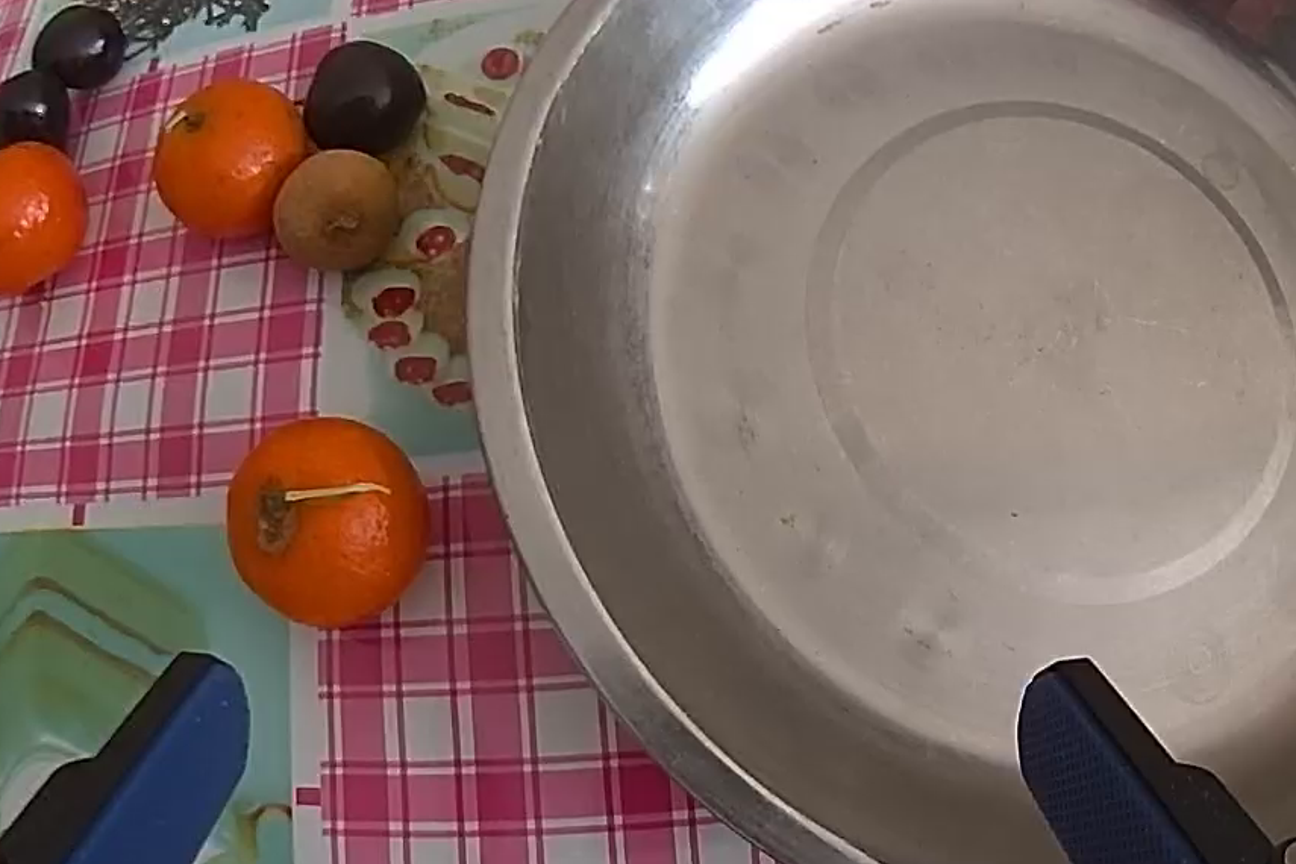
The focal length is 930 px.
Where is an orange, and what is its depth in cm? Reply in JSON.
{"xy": [325, 500], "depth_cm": 14.8}
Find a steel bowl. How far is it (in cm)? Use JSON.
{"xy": [973, 269], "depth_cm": 18.5}
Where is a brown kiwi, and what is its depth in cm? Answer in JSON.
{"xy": [334, 220], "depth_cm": 18.0}
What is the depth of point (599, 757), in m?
0.159
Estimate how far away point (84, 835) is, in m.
0.067
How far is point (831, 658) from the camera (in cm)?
16.1
